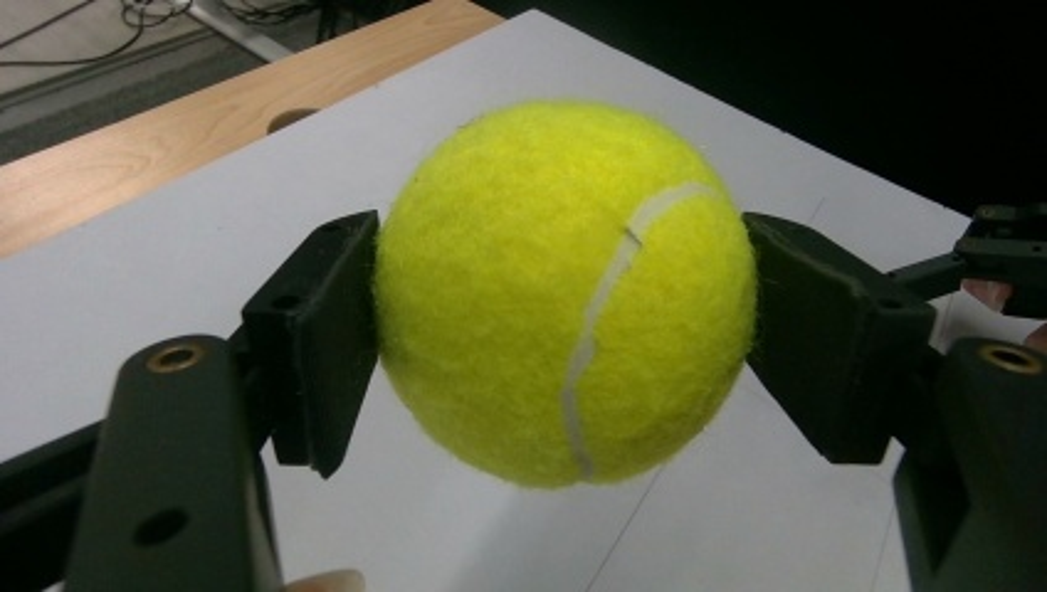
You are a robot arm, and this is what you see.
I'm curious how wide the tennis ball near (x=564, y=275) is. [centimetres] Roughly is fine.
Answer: ~6cm
